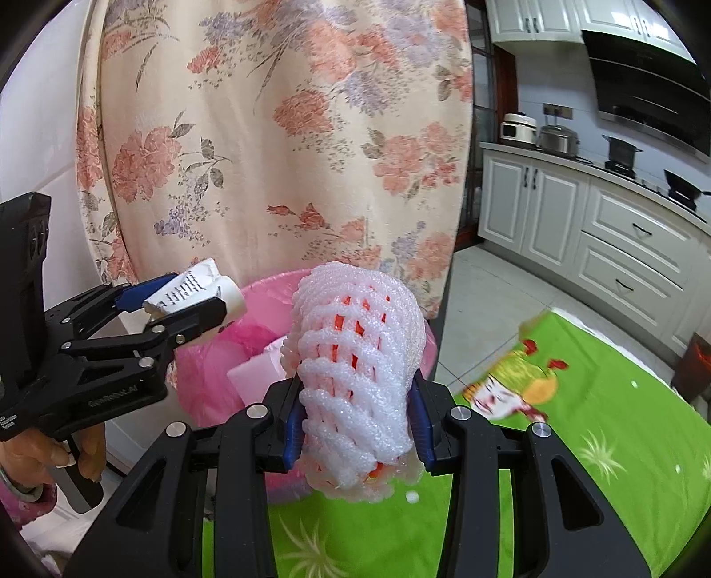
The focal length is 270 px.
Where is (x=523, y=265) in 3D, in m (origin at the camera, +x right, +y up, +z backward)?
(1.123, 0.192, -1.607)

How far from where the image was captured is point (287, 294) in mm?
359

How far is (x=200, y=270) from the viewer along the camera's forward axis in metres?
0.161

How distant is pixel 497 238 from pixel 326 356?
1.941 meters

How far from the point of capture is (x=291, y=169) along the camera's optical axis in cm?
35.3

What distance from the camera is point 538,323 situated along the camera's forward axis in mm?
333

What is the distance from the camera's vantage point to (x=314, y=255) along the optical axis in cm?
42.9

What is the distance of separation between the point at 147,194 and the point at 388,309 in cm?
33.5

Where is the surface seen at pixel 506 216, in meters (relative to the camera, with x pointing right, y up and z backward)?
(0.989, 0.514, -1.572)

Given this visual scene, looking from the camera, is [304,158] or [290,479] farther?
[304,158]

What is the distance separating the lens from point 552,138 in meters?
1.187

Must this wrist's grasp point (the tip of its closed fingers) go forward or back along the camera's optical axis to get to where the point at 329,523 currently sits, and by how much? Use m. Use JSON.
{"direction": "forward", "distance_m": 0.034}

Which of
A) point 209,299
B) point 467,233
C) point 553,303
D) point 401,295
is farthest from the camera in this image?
point 467,233

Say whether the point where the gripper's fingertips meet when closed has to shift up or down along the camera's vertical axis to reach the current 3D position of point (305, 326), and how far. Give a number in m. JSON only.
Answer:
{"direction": "up", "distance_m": 0.024}

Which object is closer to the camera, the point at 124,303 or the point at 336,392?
the point at 336,392

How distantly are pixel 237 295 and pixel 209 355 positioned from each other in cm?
13.7

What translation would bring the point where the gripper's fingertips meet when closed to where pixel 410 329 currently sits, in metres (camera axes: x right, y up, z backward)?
(0.021, 0.022, 0.019)

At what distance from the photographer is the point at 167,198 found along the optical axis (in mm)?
266

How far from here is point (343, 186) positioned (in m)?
0.372

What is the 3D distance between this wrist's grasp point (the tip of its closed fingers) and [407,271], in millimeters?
454

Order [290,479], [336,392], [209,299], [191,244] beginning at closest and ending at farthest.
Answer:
[336,392], [209,299], [290,479], [191,244]

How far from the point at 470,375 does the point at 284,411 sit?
108.9 centimetres

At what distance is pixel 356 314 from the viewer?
0.324 feet

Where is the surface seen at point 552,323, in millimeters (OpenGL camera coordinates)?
(286, -44, -326)

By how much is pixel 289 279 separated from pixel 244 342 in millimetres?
102

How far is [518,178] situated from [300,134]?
1.580 m

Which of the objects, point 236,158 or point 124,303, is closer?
point 124,303
